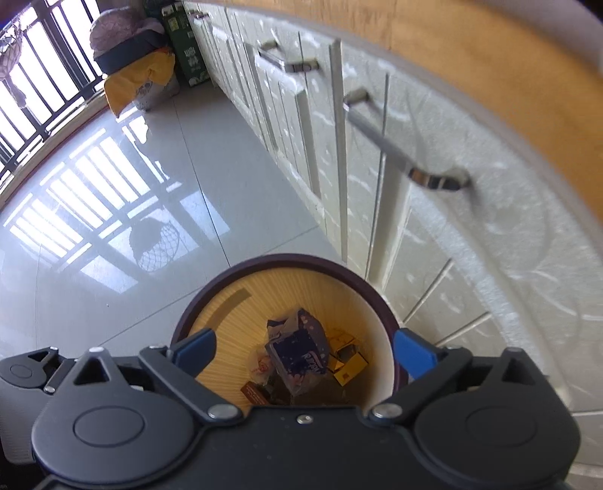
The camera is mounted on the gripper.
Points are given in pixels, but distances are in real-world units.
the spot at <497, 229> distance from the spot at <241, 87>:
62.7 centimetres.
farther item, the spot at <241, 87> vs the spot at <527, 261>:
The spot at <241, 87>.
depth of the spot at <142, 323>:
57.2 centimetres.
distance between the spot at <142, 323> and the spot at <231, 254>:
27.7 centimetres.
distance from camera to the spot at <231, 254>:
62.2 centimetres.
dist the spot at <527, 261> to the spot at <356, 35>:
13.9 centimetres.
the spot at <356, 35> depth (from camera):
10.0 centimetres.
